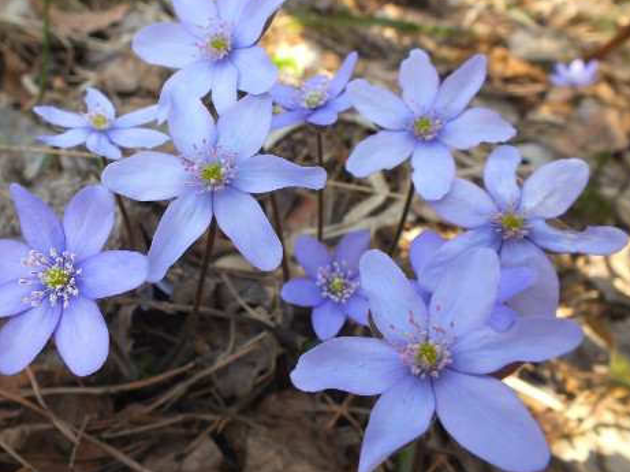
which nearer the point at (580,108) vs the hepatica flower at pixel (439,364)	the hepatica flower at pixel (439,364)
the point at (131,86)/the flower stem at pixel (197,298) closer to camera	the flower stem at pixel (197,298)
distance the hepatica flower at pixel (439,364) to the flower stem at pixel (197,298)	1.2 in
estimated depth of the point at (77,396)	3.5 in
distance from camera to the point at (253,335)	3.7 in
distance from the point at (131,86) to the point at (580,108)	4.3 in
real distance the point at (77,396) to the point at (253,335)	1.1 in
